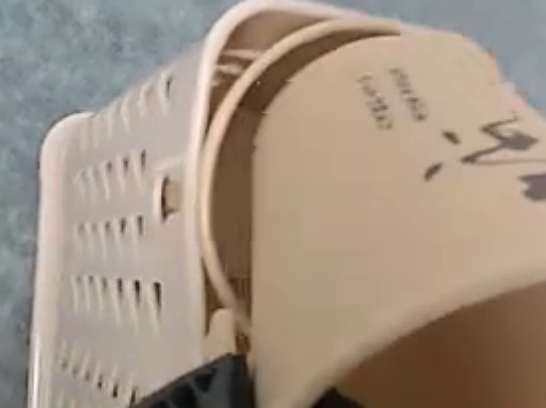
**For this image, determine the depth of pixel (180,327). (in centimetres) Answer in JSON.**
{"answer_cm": 18.0}

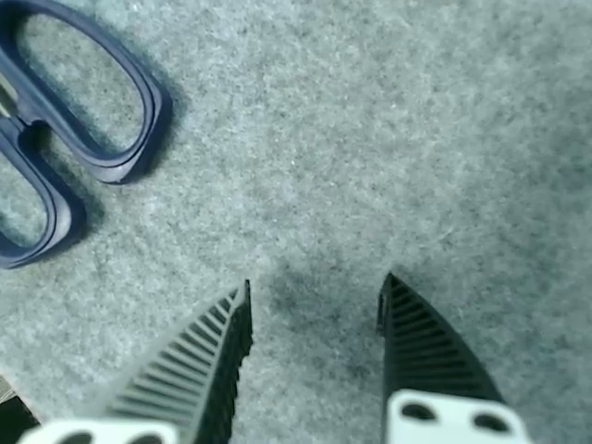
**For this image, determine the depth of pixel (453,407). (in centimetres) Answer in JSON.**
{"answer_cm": 7.3}

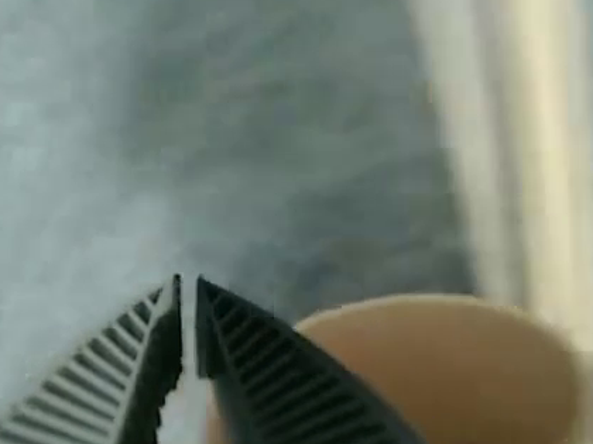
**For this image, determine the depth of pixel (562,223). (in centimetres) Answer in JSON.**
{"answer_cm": 14.6}

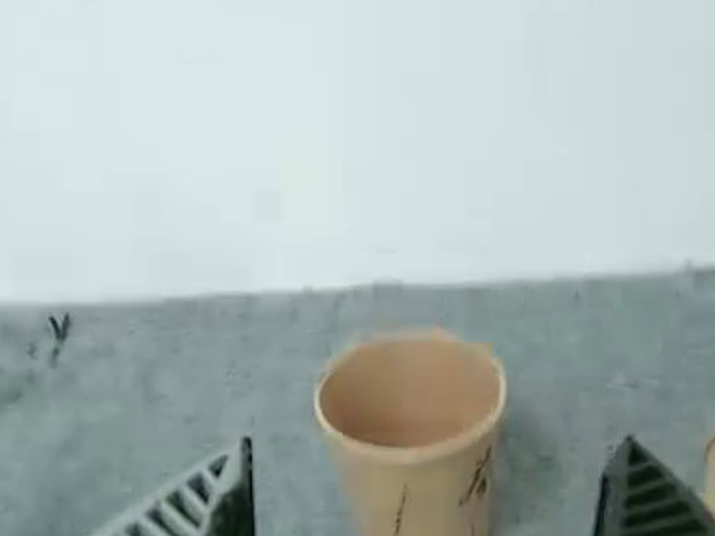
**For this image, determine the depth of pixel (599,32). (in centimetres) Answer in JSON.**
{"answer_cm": 46.1}

